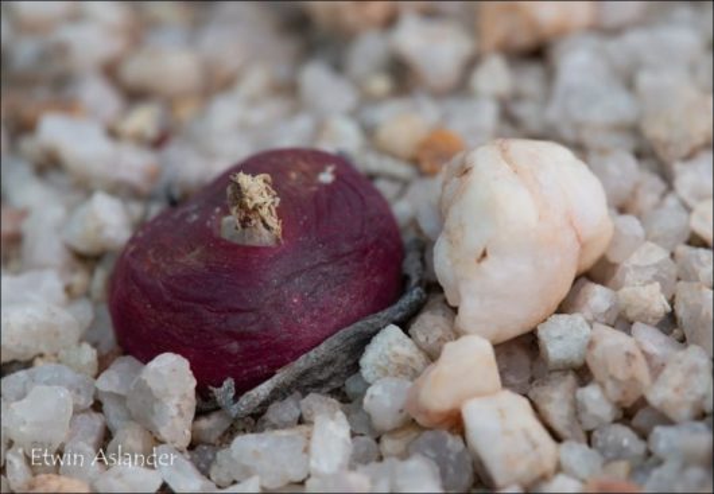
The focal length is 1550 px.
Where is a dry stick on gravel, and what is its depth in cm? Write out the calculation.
Location: (330, 351)
Endpoints: (233, 416), (422, 284)
Span in pixels = √((422 - 233)² + (416 - 284)²) = 231 px
Actual span ≈ 1.5 cm
Depth = focal length · actual span / span in pixels = 1550 · 1.5 / 231 = 10.1 cm
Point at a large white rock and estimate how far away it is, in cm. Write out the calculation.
Location: (517, 233)
Endpoints: (477, 333), (553, 144)
Span in pixels = √((553 - 477)² + (333 - 144)²) = 204 px
Actual span ≈ 1.3 cm
Depth = focal length · actual span / span in pixels = 1550 · 1.3 / 204 = 9.9 cm
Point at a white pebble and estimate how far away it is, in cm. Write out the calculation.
Location: (96, 154)
Endpoints: (38, 127), (154, 182)
Span in pixels = √((154 - 38)² + (182 - 127)²) = 128 px
Actual span ≈ 1.0 cm
Depth = focal length · actual span / span in pixels = 1550 · 1.0 / 128 = 12.1 cm
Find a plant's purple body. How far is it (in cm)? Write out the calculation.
Location: (257, 281)
Endpoints: (115, 330), (392, 220)
Span in pixels = √((392 - 115)² + (330 - 220)²) = 298 px
Actual span ≈ 2.0 cm
Depth = focal length · actual span / span in pixels = 1550 · 2.0 / 298 = 10.4 cm
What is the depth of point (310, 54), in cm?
13.9
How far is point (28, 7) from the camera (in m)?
0.135
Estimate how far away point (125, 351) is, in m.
0.110
